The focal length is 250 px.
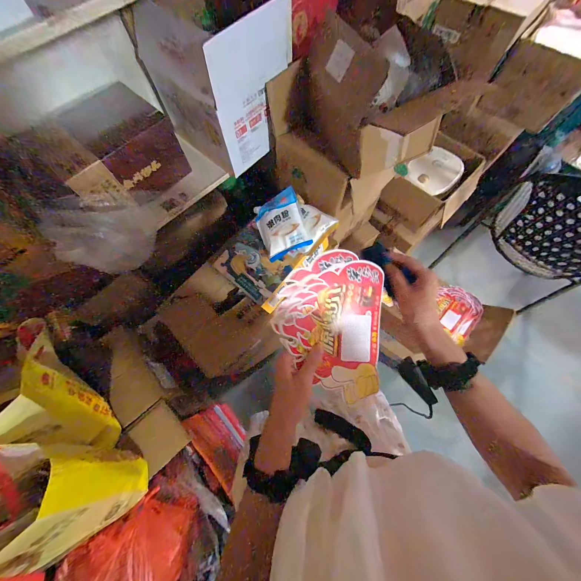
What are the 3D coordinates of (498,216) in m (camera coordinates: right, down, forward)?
(0.994, -0.354, 1.181)

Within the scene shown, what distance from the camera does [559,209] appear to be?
771 millimetres

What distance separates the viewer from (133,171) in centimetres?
66.8

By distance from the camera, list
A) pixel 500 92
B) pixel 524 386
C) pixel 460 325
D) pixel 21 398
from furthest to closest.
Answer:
pixel 524 386 → pixel 500 92 → pixel 460 325 → pixel 21 398

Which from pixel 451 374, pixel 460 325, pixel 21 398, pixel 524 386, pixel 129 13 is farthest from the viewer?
pixel 524 386

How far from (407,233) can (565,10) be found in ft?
3.043

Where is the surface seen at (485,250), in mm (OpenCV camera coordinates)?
(1142, -235, 1441)

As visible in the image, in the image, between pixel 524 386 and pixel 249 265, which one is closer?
pixel 249 265

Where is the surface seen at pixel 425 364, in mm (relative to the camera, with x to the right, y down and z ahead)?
(205, 113, 374)

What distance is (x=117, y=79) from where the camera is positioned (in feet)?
2.151

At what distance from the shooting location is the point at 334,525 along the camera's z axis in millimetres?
208

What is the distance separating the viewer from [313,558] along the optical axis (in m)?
0.188

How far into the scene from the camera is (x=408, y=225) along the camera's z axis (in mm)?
1227

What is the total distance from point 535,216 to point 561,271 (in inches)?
10.81

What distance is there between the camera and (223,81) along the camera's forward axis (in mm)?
550

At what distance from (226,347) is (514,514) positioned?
79.0cm

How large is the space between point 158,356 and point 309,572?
743 mm

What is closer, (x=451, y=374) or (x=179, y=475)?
(x=451, y=374)

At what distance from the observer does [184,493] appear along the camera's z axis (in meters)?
0.679

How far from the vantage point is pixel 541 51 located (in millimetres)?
893

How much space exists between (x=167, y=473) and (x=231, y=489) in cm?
18.7

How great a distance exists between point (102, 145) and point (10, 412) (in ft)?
1.977

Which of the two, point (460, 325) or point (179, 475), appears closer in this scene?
point (179, 475)
